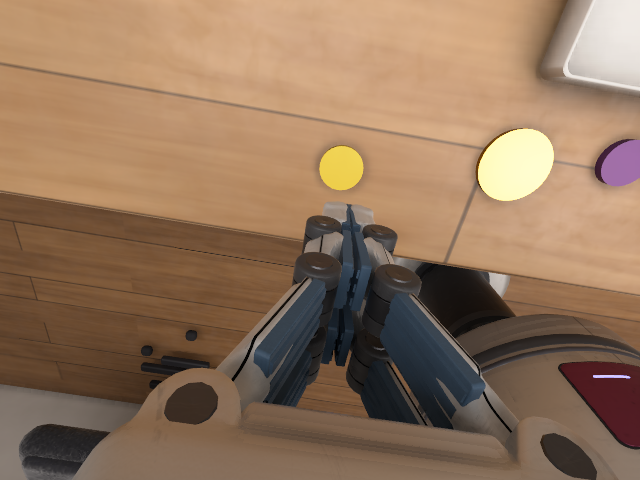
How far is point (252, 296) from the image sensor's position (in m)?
1.300

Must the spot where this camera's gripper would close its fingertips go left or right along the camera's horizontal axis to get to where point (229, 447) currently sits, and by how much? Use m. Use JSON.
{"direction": "left", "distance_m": 0.023}

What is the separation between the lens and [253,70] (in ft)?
0.897

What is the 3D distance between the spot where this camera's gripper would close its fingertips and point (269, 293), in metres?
1.184

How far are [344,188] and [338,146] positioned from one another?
0.042 meters

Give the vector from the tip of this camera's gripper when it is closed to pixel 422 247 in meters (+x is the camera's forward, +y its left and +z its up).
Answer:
(0.194, -0.107, 0.001)

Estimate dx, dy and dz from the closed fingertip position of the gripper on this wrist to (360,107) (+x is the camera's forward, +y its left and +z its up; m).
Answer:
(0.135, -0.028, 0.135)

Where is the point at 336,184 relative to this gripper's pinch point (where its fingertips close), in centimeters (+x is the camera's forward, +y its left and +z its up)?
(15.9, -0.7, 6.7)

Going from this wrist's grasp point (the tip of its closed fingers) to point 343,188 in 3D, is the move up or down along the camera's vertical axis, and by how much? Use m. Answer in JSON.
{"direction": "up", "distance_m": 0.063}

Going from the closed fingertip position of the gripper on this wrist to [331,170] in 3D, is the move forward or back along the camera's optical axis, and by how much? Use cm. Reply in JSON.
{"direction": "forward", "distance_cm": 15.3}

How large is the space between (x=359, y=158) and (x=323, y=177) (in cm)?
4.0

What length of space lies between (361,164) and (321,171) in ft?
0.133

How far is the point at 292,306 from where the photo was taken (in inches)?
2.92

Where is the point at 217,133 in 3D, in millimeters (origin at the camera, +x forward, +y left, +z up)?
(298, 102, 106)

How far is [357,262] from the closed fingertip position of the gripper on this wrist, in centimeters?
4.4

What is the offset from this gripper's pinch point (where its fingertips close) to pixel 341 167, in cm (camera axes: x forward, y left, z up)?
(15.2, -1.1, 8.2)

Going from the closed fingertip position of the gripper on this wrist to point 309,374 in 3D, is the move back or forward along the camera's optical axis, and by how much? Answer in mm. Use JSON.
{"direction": "back", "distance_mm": 42}

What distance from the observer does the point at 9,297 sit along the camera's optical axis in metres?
1.360

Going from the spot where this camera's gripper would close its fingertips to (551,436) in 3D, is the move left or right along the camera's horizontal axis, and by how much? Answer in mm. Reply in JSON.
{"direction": "right", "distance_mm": 30}

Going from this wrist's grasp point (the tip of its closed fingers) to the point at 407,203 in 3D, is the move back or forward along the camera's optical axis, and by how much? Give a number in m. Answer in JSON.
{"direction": "forward", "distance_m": 0.173}
